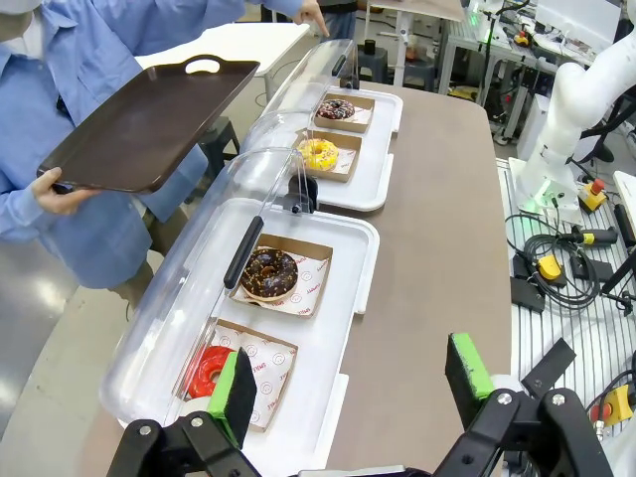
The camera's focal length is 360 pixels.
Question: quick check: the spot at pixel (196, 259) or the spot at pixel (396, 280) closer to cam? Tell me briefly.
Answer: Closer: the spot at pixel (196, 259)

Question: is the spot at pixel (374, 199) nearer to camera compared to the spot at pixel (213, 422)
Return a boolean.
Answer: False

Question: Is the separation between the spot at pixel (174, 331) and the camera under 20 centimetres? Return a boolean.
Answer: False

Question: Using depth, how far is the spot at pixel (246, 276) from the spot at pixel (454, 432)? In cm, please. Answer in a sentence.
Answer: I get 38.6 centimetres.

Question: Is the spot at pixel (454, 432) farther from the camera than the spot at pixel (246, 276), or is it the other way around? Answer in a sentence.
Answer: I'd go with the spot at pixel (246, 276).

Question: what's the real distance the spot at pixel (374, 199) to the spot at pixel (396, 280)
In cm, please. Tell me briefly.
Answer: About 17.8 centimetres.

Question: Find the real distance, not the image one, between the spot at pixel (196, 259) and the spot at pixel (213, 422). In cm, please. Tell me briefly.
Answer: Looks like 32.1 centimetres.

